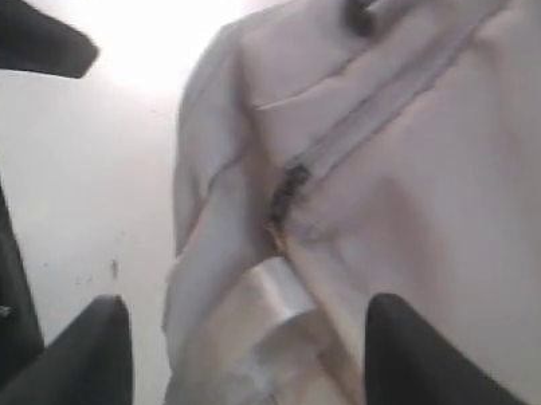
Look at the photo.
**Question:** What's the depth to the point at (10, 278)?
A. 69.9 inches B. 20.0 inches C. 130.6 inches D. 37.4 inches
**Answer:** B

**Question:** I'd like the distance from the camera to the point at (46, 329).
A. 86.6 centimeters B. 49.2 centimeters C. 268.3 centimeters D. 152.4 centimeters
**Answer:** B

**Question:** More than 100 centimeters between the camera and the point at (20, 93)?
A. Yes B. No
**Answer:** B

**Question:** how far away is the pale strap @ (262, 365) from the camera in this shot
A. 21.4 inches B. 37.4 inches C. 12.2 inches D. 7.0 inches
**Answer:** C

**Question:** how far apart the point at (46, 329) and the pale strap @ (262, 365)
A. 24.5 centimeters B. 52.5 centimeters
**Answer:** A

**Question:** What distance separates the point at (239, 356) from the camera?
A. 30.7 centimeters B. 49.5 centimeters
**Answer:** A

